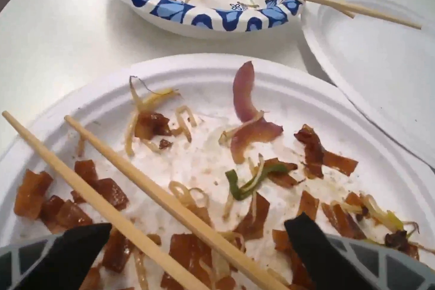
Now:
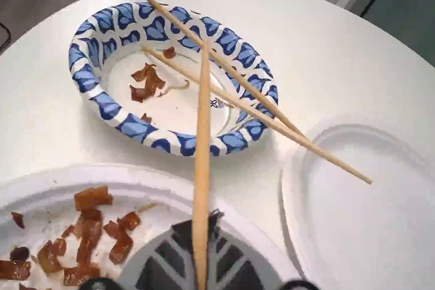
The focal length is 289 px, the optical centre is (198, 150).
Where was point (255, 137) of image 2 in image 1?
[292, 10]
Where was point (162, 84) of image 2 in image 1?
out of view
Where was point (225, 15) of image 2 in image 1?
out of view
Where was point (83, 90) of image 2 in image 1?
out of view
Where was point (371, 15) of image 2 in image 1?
out of view
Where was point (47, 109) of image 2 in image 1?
[72, 29]
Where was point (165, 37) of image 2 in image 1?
out of view
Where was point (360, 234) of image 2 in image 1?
[414, 106]
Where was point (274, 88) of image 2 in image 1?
out of view
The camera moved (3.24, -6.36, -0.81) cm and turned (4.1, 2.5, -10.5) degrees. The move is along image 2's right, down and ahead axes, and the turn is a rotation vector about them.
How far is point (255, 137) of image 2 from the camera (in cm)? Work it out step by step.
Same point in image 1: (292, 10)
Lens distortion: too large to triangulate
Depth ≈ 22.2 cm
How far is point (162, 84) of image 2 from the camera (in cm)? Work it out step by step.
Same point in image 1: out of view, so can't triangulate
Depth ≈ 28.1 cm
